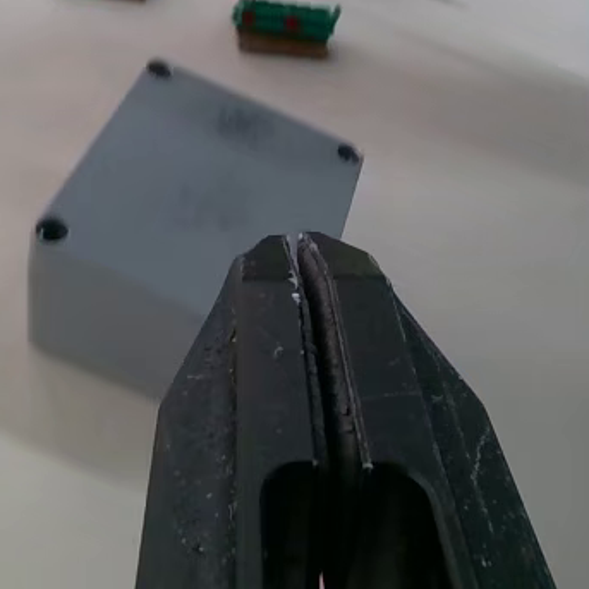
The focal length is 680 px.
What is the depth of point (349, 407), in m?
0.062
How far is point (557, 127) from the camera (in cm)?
31.8
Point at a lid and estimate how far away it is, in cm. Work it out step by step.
Pixel: (224, 148)
Endpoints: (90, 369), (272, 109)
Span in pixels = √((272 - 90)² + (369 - 109)²) = 317 px
Actual span ≈ 8.8 cm
Depth = focal length · actual span / span in pixels = 680 · 8.8 / 317 = 18.9 cm
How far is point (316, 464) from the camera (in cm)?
5.8
